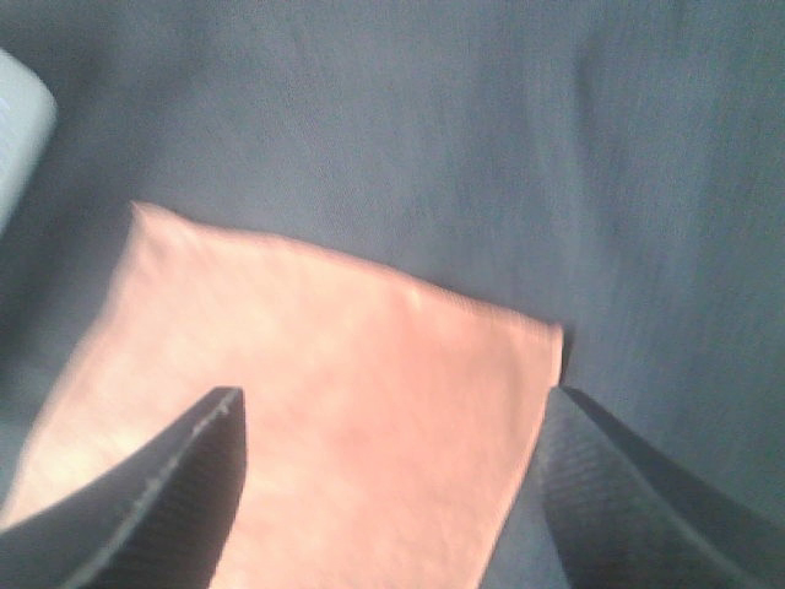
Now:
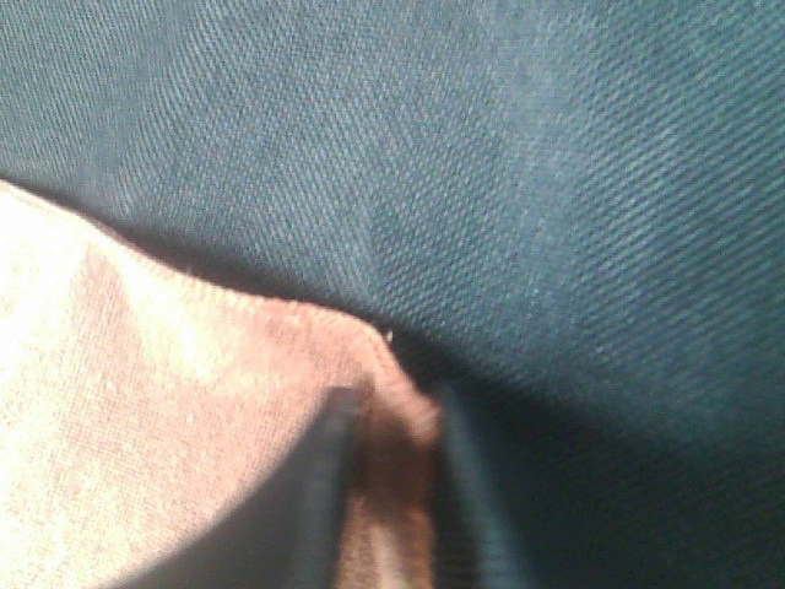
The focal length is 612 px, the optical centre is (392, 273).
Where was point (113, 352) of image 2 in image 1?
[393, 315]
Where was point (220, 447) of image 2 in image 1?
[442, 349]
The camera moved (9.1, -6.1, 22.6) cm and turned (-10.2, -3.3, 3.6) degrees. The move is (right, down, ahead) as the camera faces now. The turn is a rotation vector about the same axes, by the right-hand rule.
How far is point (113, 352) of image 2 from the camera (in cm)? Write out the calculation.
Match in image 1: (393, 315)
Lens distortion: small
With the camera's turn undone = (393, 315) rotated by (10.2, 3.3, -3.6) degrees = (428, 204)
Disparity in x = 428 − 113 = 315 px
Pixels from centre = 428 − 392 = 36 px
Depth = (focal length × move right − pixels from centre × move ahead) / disparity = (612 × 9.1 − 36 × 22.6) / 315 = (5569.2 − 813.6) / 315 = 4755.6 / 315 = 15.1 cm
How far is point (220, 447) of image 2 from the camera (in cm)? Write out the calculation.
Match in image 1: (442, 349)
Lens distortion: small
With the camera's turn undone = (442, 349) rotated by (10.2, 3.3, -3.6) degrees = (479, 235)
Disparity in x = 479 − 220 = 259 px
Pixels from centre = 479 − 392 = 87 px
Depth = (focal length × move right − pixels from centre × move ahead) / disparity = (612 × 9.1 − 87 × 22.6) / 259 = (5569.2 − 1966.2) / 259 = 3603 / 259 = 13.9 cm
